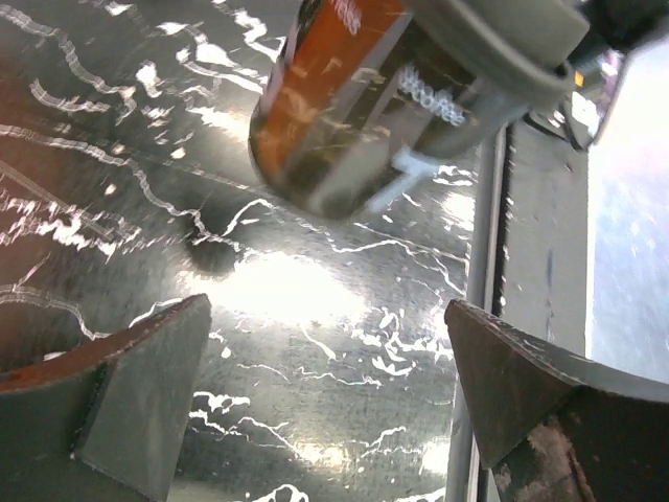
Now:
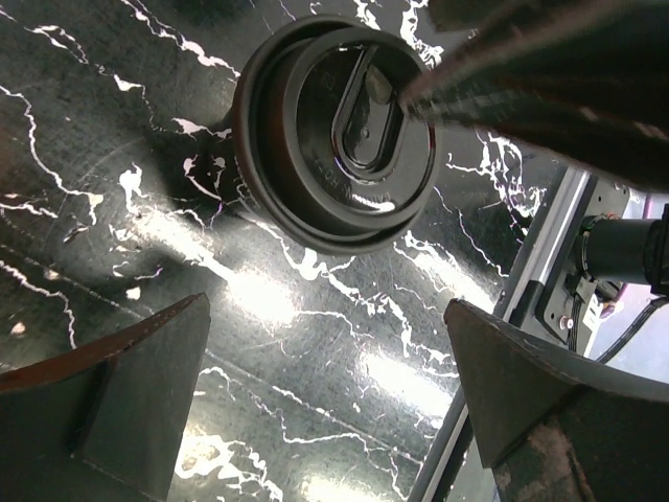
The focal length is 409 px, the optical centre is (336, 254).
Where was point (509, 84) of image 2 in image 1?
moved
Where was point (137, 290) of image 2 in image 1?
[181, 150]
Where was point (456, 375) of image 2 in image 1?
[468, 183]
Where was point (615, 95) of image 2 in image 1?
out of view
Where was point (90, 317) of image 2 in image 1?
[155, 174]
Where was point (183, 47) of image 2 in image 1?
out of view
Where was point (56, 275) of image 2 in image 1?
[121, 149]
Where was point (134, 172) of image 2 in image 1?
[148, 65]
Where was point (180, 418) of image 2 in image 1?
on the gripper
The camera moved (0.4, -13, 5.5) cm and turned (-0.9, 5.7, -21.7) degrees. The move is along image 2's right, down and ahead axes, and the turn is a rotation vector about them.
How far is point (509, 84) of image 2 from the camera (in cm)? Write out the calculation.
Same point in image 1: it moved, so can't triangulate
Depth: about 9.9 cm
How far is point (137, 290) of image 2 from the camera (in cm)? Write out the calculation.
Same point in image 1: (181, 150)
Lens distortion: small
With the camera's turn undone = (181, 150) rotated by (0.9, -5.7, 21.7) degrees = (186, 79)
Parallax in y = 79 - 290 = -211 px
Pixels from centre = 79 - 254 = -175 px
Depth = (focal length * move down - pixels from centre * move ahead) / parallax = (409 * (-13) - (-175) * 5.5) / (-211) = (-5317 - (-962.5)) / (-211) = -4354.5 / (-211) = 20.6 cm
